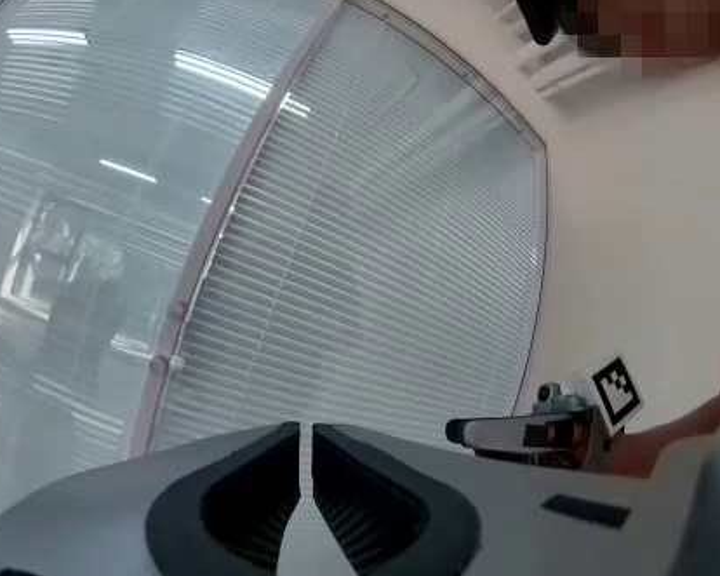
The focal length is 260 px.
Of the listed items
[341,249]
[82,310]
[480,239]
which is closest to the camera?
[82,310]

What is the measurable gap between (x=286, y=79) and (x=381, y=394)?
0.812m

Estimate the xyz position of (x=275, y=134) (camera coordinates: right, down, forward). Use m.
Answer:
(-0.182, -0.357, 0.535)

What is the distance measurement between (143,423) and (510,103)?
5.517 ft

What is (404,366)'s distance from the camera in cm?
66.9

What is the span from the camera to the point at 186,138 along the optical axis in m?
0.422

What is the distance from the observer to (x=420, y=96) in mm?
762

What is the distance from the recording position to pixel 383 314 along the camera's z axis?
64.6 cm

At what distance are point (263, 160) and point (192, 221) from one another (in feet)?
0.696

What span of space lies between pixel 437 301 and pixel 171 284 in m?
0.648

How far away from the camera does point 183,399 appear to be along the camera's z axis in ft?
1.363

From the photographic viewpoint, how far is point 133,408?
34.5 centimetres

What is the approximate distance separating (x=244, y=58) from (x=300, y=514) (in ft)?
3.704

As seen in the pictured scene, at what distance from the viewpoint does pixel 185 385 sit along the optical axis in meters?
0.420

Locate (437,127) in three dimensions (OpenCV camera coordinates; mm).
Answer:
(263, -512, 784)

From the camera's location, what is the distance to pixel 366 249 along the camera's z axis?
0.632m

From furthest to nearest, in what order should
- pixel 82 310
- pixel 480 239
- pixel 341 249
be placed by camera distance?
pixel 480 239, pixel 341 249, pixel 82 310

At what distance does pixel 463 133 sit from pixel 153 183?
0.946 metres

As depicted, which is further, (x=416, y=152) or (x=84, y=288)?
(x=416, y=152)

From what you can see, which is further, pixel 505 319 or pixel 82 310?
pixel 505 319

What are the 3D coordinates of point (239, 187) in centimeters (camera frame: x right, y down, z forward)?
(-23.8, -20.9, 47.6)

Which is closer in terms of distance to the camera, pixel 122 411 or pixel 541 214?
pixel 122 411

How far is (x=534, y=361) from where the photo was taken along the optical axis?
3.067 feet
